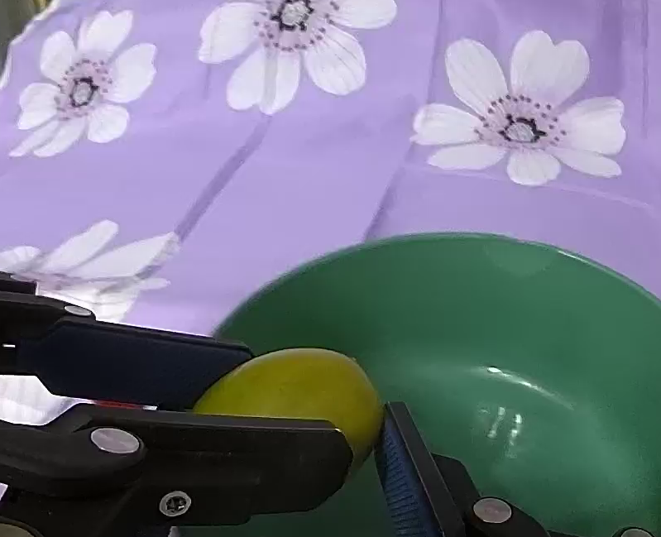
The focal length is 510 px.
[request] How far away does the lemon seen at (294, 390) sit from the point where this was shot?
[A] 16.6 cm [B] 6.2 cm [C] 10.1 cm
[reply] [C] 10.1 cm
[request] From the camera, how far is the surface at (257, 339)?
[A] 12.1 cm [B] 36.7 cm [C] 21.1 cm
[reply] [C] 21.1 cm
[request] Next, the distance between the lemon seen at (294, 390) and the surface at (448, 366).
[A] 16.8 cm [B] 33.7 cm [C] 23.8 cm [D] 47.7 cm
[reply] [A] 16.8 cm
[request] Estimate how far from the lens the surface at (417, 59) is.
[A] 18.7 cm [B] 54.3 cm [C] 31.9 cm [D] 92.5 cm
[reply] [B] 54.3 cm
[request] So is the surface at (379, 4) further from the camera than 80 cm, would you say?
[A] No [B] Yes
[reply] [A] No
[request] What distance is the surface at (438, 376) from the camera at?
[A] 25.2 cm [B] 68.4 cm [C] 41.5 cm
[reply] [A] 25.2 cm
